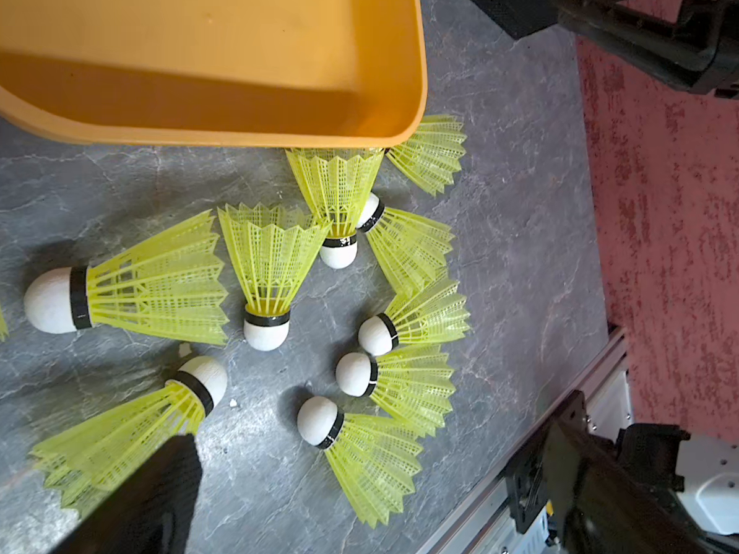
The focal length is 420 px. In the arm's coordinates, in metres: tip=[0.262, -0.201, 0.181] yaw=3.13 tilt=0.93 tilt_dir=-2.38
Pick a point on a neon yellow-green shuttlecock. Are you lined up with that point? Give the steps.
Neon yellow-green shuttlecock: pixel (426, 158)
Spot straight below the gripper: (147, 350)
Gap right in the picture ~ 0.180 m
Gap up in the picture ~ 0.120 m
Picture right, in the arm's axes = (cos(yaw), sin(yaw)) = (cos(3.13), sin(3.13)) = (-1.000, 0.012)
Picture up, in the arm's axes = (-sin(yaw), cos(yaw)) = (-0.012, -1.000)
Move = gap right * picture right + gap up * picture up = 0.180 * (-1.000, 0.012) + 0.120 * (-0.012, -1.000) = (-0.181, -0.118) m
New position = tip + move = (0.262, -0.201) + (-0.181, -0.118) = (0.081, -0.319) m
Length of the move = sqrt((-0.181)**2 + (-0.118)**2) = 0.216 m
Lined up (within 0.02 m)? 0.216 >= 0.02, so no
